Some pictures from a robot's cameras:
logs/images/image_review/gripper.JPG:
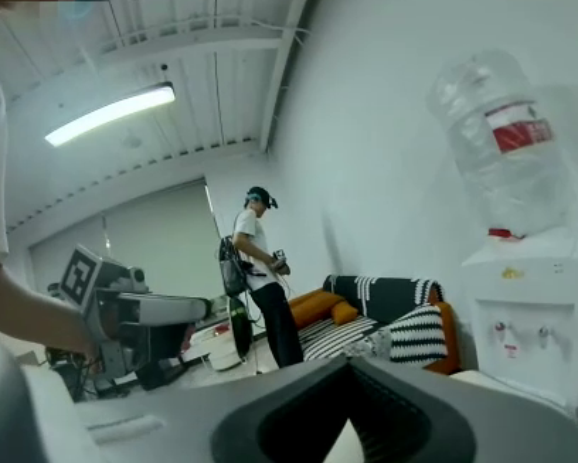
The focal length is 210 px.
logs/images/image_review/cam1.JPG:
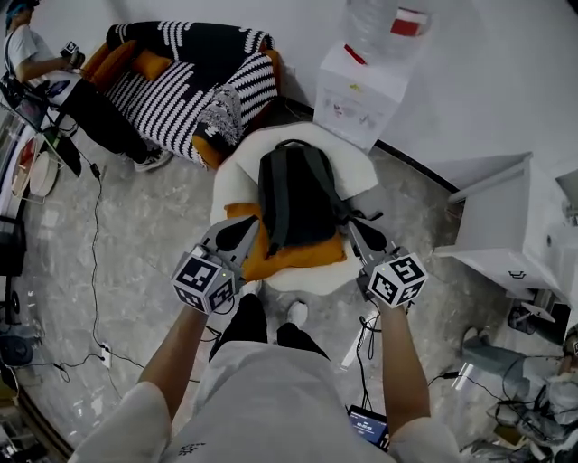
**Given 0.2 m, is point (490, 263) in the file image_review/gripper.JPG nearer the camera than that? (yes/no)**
no

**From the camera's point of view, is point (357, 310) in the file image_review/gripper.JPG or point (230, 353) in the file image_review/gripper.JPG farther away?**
point (230, 353) in the file image_review/gripper.JPG

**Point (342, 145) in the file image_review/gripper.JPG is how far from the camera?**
1.43 m

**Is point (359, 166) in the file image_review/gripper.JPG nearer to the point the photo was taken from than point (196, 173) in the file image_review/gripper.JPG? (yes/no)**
yes

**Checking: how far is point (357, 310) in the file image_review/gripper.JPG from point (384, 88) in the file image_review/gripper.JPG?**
1.47 m

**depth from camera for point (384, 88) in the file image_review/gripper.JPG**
0.91 m

